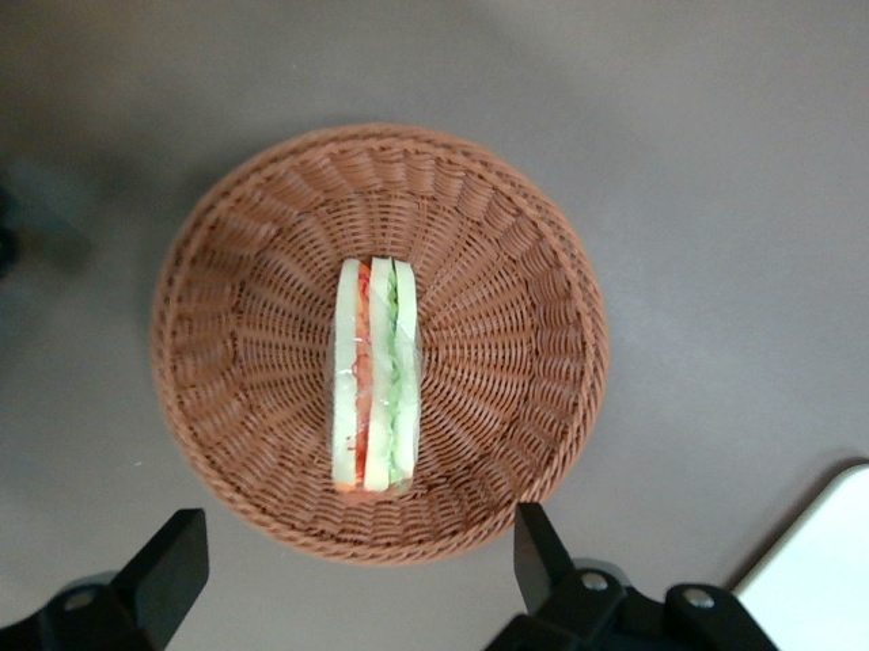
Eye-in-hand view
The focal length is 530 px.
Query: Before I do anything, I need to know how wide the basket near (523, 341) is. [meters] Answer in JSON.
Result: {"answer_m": 0.29}
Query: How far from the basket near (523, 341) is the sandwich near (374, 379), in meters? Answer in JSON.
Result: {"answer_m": 0.13}
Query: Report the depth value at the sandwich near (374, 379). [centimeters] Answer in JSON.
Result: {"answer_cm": 30}
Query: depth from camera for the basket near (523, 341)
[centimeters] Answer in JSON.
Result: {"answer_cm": 38}
